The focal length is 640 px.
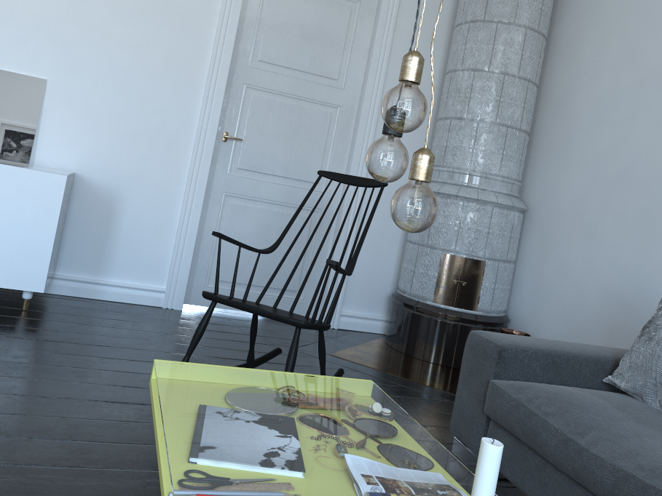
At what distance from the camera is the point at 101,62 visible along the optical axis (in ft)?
12.3

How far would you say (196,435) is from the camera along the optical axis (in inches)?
360

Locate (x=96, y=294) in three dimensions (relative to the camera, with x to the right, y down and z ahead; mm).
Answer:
(-1412, 274, 3912)

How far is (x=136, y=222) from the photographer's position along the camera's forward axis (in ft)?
12.9

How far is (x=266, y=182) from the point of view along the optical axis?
166 inches

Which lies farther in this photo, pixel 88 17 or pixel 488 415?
pixel 88 17

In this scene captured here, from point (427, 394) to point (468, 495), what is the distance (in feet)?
25.0

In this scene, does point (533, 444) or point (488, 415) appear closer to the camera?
point (533, 444)

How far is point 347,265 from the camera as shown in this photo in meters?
2.95

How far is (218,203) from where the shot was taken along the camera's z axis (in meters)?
4.13

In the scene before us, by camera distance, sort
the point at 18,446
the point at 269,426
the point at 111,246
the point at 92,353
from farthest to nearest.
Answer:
the point at 269,426 > the point at 111,246 > the point at 92,353 > the point at 18,446

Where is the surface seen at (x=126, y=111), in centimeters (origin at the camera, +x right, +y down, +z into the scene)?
(-124, -83, 382)

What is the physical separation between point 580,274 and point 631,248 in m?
0.39

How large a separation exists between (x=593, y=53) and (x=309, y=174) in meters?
1.92

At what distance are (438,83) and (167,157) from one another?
6.35 ft

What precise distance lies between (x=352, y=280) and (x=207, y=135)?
138 centimetres

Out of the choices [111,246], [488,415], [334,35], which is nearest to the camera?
[488,415]

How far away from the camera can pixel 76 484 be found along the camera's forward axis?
1798 mm

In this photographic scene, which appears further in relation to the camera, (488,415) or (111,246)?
(111,246)

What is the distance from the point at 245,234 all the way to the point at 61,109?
1359 mm

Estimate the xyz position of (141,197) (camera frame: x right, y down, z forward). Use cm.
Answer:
(-116, -31, 393)

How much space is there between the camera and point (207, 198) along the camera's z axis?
4.10 metres

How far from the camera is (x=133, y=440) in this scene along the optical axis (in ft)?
7.00
